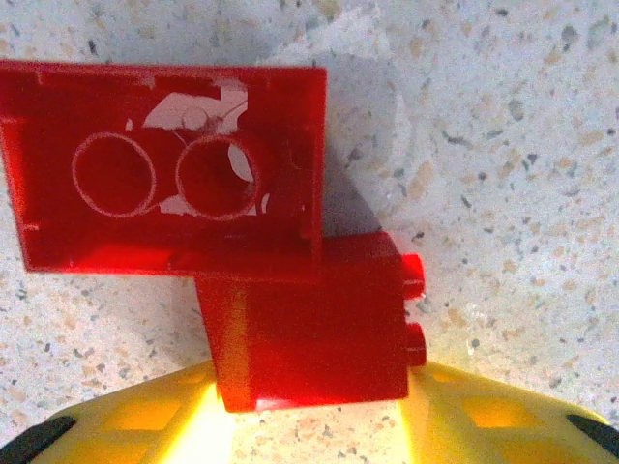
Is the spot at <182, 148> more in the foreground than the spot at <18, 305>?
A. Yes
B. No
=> A.
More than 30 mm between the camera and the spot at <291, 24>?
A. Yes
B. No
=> A.
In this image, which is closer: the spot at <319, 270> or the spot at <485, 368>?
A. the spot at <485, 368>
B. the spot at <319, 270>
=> B.
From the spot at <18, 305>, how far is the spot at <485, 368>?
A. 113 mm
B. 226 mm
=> A.
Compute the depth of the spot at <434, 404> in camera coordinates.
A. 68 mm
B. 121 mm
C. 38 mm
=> A.
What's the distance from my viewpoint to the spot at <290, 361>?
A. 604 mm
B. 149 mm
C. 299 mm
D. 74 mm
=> D.
